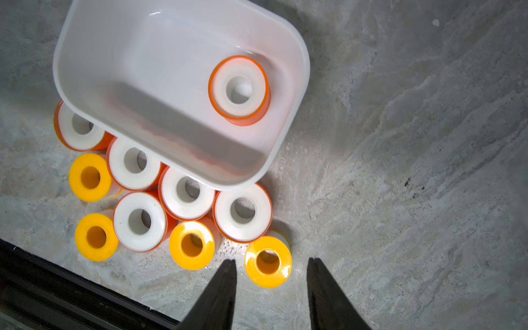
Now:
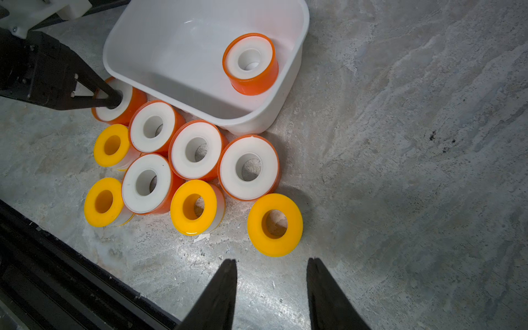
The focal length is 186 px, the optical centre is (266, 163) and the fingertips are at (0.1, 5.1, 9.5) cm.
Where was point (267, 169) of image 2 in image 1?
[261, 213]
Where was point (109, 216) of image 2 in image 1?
[106, 252]
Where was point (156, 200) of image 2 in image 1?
[153, 240]
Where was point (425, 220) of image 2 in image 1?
[388, 252]
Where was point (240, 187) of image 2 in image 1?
[236, 230]
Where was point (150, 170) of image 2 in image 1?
[141, 209]
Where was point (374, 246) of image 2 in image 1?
[346, 271]
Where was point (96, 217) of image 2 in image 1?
[92, 252]
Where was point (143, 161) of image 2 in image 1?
[131, 199]
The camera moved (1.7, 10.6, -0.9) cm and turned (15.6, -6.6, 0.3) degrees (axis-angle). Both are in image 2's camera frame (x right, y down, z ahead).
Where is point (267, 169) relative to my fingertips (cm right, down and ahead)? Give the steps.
Same point in image 1: (261, 213)
Lens distortion: small
Corrected for the turn = (261, 213) rotated by (-15.6, 6.6, -0.3) degrees = (284, 274)
Parallax in y = 274 − 169 = 105 px
Pixels from centre = 274 − 163 = 111 px
Depth = (focal length × move down − pixels from centre × move ahead) / parallax = (186 × 10.6 − 111 × (-0.9)) / 105 = (1971.6 − (-99.9)) / 105 = 2071.5 / 105 = 19.7 cm
Right of the camera = (x − centre x) × depth / focal length = (267 − 266) × 19.7 / 186 = 0.1 cm
Down from the camera = (y − centre y) × depth / focal length = (169 − 163) × 19.7 / 186 = 0.6 cm
Offset = (right, down, depth) − fingertips = (0.1, 0.6, 19.7) − (0.1, 5.1, 9.5) = (0.0, -4.5, 10.2) cm
Is that point where the fingertips would close? no
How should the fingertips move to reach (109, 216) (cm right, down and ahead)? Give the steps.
Same point in image 1: (106, 252)
Lens distortion: small
Corrected for the turn = (106, 252) rotated by (-15.6, 6.6, -0.3) degrees = (116, 313)
Parallax in y = 313 − 216 = 97 px
Pixels from centre = 313 − 163 = 150 px
Depth = (focal length × move down − pixels from centre × move ahead) / parallax = (186 × 10.6 − 150 × (-0.9)) / 97 = (1971.6 − (-135)) / 97 = 2106.6 / 97 = 21.7 cm
Right of the camera ≈ -18.4 cm
Down from the camera ≈ 5.8 cm
Offset = (right, down, depth) − fingertips = (-18.4, 5.8, 21.7) − (0.1, 5.1, 9.5) = (-18.5, 0.7, 12.2) cm
Is that point where the fingertips would close? no
